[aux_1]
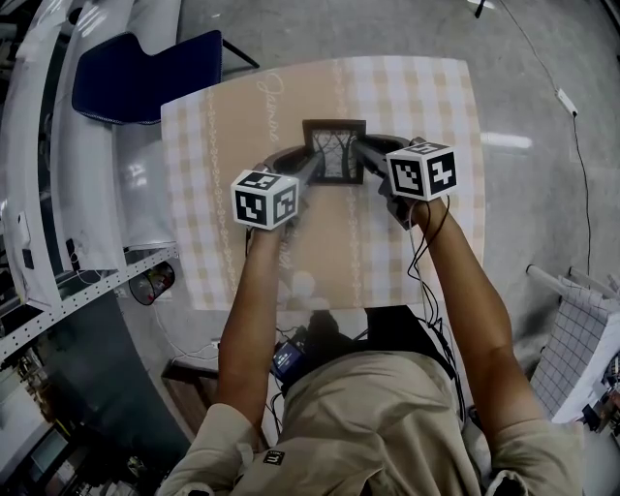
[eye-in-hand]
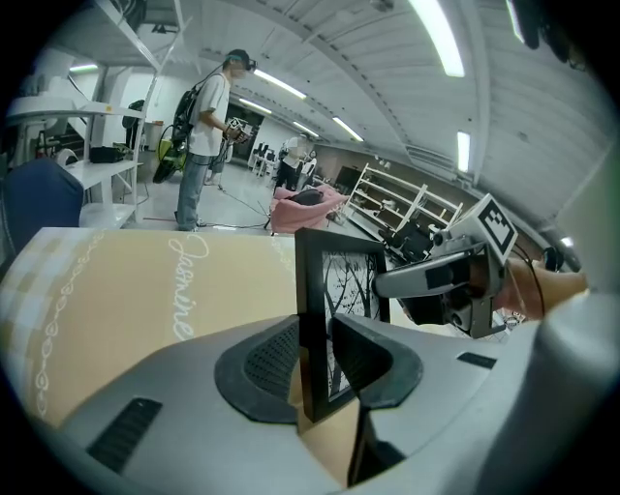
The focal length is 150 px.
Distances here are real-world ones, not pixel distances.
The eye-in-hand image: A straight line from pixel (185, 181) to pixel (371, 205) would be 4.5 m long.
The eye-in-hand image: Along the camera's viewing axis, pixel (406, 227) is 3.2 m out.
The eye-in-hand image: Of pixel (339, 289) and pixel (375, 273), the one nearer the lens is pixel (339, 289).
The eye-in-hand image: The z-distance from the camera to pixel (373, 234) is 4.1 m.
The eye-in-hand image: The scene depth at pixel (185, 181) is 0.9 m.
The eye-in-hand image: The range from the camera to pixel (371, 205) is 4.3 m.
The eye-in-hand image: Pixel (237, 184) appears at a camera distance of 3.3 m.
